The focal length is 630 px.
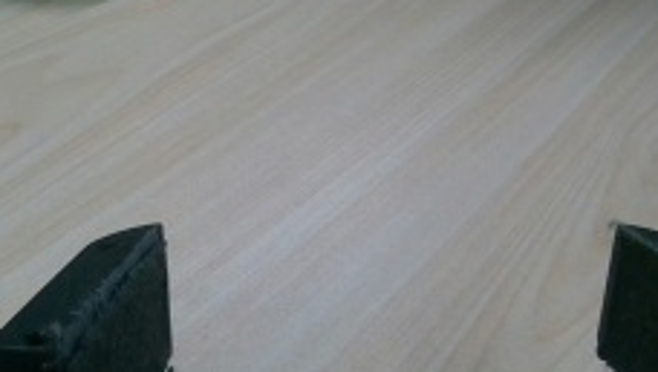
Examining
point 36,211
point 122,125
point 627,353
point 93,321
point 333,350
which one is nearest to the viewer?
point 93,321

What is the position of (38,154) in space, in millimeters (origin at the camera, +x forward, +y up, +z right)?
(199, 10, -92)

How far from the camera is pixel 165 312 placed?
3.73 inches

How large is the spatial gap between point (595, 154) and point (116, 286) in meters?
0.190

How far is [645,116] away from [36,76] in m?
0.224

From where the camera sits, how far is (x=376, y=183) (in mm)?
204

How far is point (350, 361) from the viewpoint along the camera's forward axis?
0.529ft

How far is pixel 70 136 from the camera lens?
0.205 m

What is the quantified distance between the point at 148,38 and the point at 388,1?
10.1 centimetres

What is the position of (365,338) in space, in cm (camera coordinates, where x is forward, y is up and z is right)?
(16.6, -4.1, 1.0)

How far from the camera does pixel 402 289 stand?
0.177 meters

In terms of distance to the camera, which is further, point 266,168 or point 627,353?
point 266,168

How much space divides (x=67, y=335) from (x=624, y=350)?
0.079 metres

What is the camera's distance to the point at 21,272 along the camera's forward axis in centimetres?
17.0

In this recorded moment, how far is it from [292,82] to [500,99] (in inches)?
3.07

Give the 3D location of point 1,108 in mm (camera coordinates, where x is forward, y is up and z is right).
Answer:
(211, 26, -110)

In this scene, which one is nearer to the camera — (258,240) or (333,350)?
(333,350)

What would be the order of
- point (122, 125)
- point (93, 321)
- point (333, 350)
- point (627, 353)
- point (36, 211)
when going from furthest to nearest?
point (122, 125)
point (36, 211)
point (333, 350)
point (627, 353)
point (93, 321)

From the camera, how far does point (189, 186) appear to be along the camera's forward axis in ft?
0.644

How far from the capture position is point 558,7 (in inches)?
11.10

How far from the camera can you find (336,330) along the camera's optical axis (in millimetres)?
167

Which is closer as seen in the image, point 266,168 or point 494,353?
point 494,353

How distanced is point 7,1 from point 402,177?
0.171 metres
